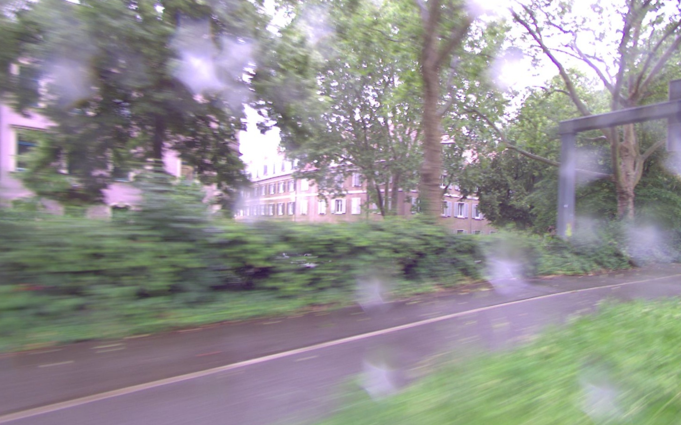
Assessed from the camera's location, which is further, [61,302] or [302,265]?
[302,265]

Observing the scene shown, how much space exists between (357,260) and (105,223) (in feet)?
12.1

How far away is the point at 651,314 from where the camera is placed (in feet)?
20.3

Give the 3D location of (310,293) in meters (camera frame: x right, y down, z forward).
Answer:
(-0.46, 1.24, 7.35)

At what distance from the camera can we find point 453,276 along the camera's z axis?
31.4 ft

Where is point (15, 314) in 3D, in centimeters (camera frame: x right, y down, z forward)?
(-334, 101, 493)

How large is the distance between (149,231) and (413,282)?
16.3 feet

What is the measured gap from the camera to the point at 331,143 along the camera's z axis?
32.7m

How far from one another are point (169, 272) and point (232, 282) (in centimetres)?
130

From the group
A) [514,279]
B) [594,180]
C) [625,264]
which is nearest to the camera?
[514,279]

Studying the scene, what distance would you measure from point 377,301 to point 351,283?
53cm

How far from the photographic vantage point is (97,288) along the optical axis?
18.2ft

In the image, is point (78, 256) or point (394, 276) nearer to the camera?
point (78, 256)

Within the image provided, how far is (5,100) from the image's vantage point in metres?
15.0

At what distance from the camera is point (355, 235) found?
25.1 feet

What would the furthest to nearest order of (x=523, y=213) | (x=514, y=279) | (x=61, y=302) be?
(x=523, y=213) → (x=514, y=279) → (x=61, y=302)

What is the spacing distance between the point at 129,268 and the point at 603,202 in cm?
1872

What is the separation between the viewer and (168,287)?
20.9 feet

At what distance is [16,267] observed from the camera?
5.12m

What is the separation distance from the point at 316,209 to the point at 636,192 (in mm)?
41340

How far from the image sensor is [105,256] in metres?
5.82

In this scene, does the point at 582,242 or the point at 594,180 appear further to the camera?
the point at 594,180

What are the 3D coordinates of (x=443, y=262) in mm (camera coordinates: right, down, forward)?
(2158, 1006, 9540)
